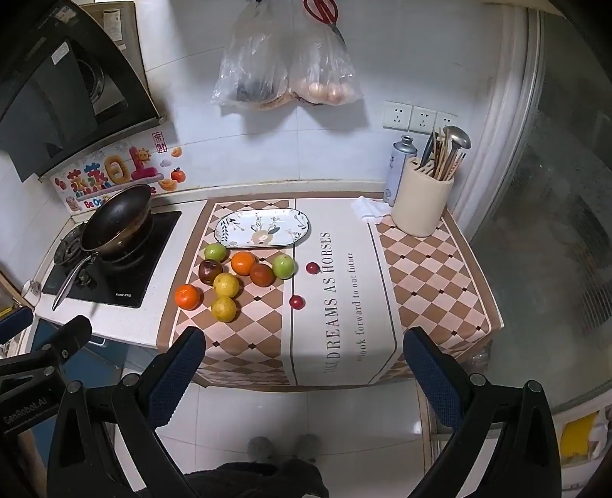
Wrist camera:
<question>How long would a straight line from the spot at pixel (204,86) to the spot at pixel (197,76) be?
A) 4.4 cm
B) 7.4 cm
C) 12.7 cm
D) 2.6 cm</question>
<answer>A</answer>
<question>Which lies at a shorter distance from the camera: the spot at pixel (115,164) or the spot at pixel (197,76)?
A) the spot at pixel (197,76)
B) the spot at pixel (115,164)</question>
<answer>A</answer>
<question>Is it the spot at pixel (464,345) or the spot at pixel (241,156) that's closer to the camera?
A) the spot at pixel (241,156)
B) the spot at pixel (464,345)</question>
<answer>B</answer>
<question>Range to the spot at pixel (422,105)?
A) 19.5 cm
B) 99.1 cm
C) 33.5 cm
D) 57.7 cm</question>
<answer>D</answer>
